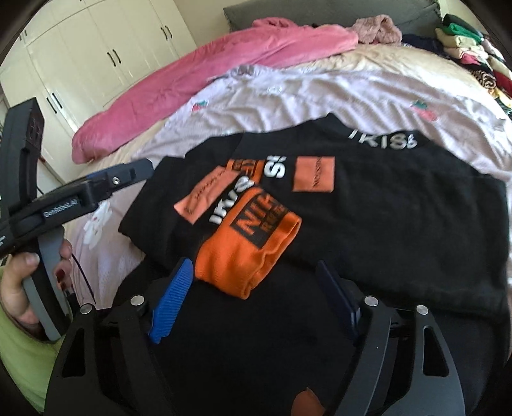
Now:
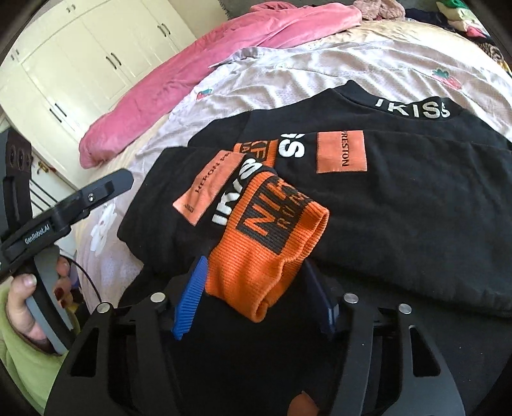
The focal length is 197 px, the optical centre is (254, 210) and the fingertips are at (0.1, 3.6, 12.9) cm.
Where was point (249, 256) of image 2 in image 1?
[238, 248]
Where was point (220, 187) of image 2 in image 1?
[216, 196]
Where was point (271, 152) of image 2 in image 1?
[258, 171]
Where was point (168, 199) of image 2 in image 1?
[169, 203]
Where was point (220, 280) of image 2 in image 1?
[211, 267]
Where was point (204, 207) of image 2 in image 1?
[202, 210]
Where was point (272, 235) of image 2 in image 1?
[257, 234]
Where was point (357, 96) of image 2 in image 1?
[333, 128]
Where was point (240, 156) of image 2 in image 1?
[235, 174]
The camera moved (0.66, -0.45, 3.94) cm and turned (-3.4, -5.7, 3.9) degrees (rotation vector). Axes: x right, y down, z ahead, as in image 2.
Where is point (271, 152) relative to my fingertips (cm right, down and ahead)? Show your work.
Same point in image 1: (258, 171)
Lens distortion: small
With the camera's turn undone = (258, 171) rotated by (3.4, 5.7, -3.9) degrees = (275, 158)
Shift in y = 158 - 152 = 6 px, too small to triangulate
Estimated depth ≈ 16.7 cm
Right of the camera = (x - centre x) · depth / focal length = (271 - 254) · 16.7 / 197 = 1.4 cm
Down from the camera = (y - centre y) · depth / focal length = (152 - 210) · 16.7 / 197 = -4.9 cm
Offset = (right, down, depth) - fingertips = (1.4, -4.9, 16.7) - (0.1, 3.6, 12.9) = (1.3, -8.5, 3.8) cm
Would the fingertips close on that exact spot? no
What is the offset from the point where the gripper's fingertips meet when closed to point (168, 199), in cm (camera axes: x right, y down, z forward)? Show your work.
Same point in image 1: (169, 203)
Lens distortion: small
With the camera's turn undone = (169, 203) rotated by (3.4, 5.7, -3.9) degrees = (190, 197)
Shift in x = 190 - 168 = 22 px
Pixels from centre = 190 - 254 = -64 px
Depth = (focal length · move right - pixels from centre · move ahead) / shift = (197 · 0.66 - (-64) · 3.94) / 22 = (130.02 - (-252.16)) / 22 = 382.18 / 22 = 17.4 cm
Right of the camera ≈ -8.2 cm
Down from the camera ≈ -1.0 cm
Offset = (right, down, depth) - fingertips = (-8.2, -1.0, 17.4) - (0.1, 3.6, 12.9) = (-8.3, -4.6, 4.5) cm
Would the fingertips close on that exact spot? no
